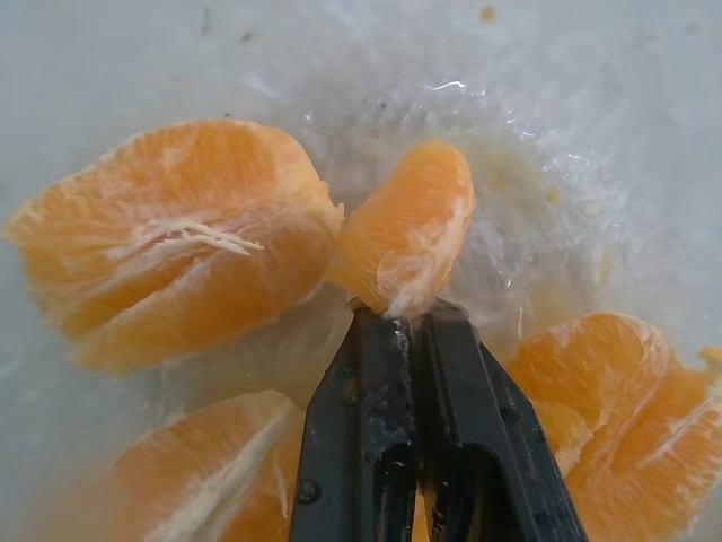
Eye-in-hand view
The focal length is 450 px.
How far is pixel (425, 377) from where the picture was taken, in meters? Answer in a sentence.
Seen from the camera, pixel (425, 377) lies at a depth of 0.072 meters.

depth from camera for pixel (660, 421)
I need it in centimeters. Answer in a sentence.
The z-distance from the camera to pixel (660, 421) is 10.0 centimeters.

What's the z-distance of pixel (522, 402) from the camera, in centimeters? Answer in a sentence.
Looking through the camera, pixel (522, 402) is about 6.8 centimeters away.

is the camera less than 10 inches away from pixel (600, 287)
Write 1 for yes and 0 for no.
1

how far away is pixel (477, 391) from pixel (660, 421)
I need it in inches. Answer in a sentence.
The distance of pixel (660, 421) from pixel (477, 391) is about 2.5 inches.

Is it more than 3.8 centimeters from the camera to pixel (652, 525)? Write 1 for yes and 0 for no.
1

